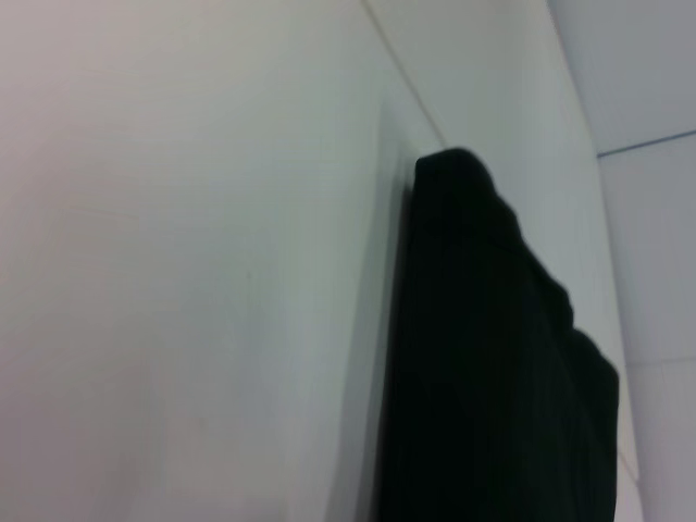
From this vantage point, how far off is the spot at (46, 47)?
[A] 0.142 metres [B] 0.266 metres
A
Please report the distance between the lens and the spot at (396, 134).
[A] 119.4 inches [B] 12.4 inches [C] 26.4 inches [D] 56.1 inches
B
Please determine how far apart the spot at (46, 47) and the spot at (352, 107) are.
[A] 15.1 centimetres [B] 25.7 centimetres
A
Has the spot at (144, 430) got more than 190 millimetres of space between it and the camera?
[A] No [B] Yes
A
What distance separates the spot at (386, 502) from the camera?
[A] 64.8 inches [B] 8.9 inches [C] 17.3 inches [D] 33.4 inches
B
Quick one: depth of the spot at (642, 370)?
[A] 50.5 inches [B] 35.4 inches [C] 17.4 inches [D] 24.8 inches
B
